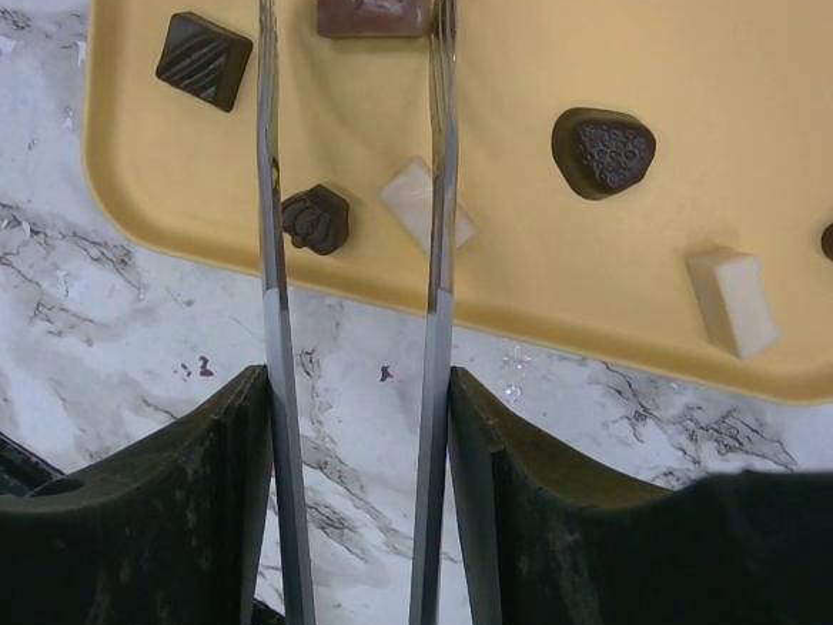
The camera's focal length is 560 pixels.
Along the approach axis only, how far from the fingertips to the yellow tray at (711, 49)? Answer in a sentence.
Ignoring sideways offset, the yellow tray is ahead of the fingertips along the gripper's axis by 10 cm.

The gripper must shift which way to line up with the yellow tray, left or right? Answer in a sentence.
The side of the gripper that the yellow tray is on is the right.

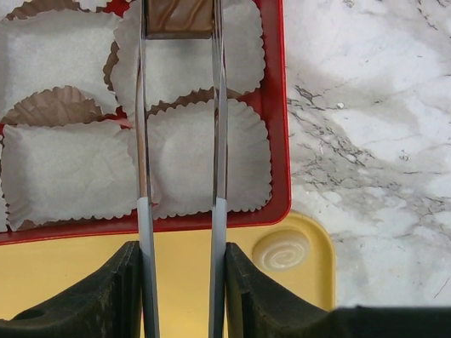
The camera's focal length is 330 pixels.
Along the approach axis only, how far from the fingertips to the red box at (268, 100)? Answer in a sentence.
Ignoring sideways offset, the red box is ahead of the fingertips along the gripper's axis by 9 cm.

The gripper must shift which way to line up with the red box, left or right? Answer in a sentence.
The side of the gripper that the red box is on is the right.

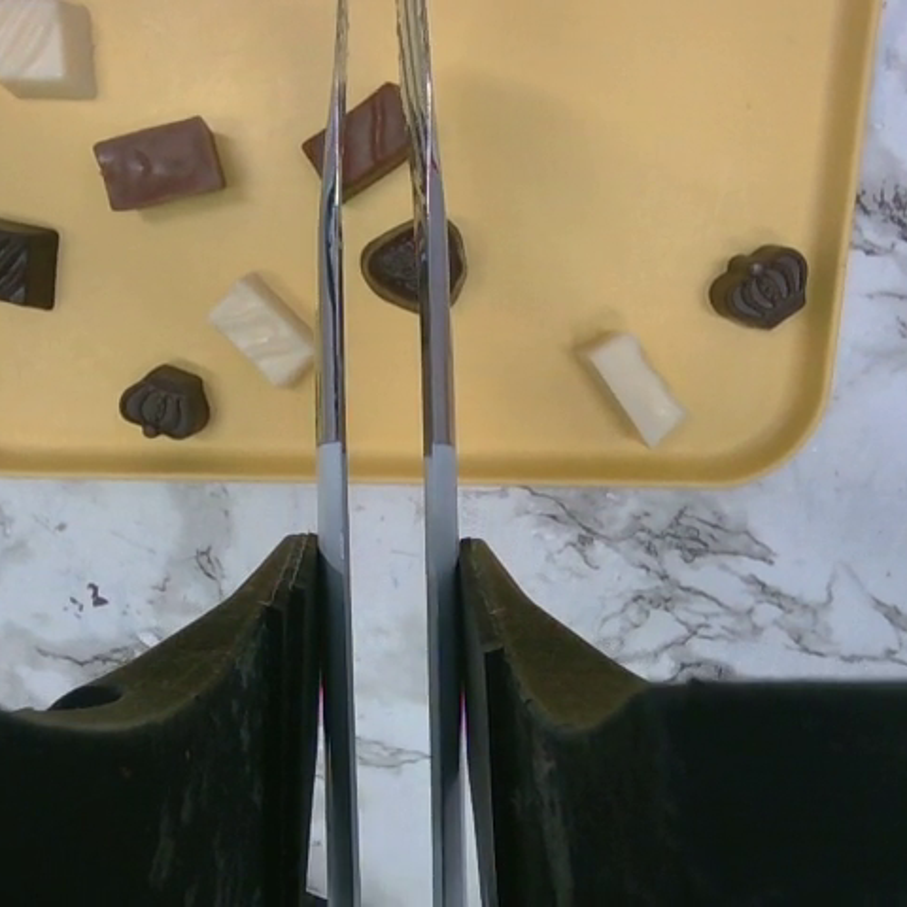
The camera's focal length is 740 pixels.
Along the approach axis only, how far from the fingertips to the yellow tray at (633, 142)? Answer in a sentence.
Ignoring sideways offset, the yellow tray is ahead of the fingertips along the gripper's axis by 14 cm.

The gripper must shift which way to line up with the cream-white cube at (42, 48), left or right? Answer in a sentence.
The side of the gripper that the cream-white cube at (42, 48) is on is the left.

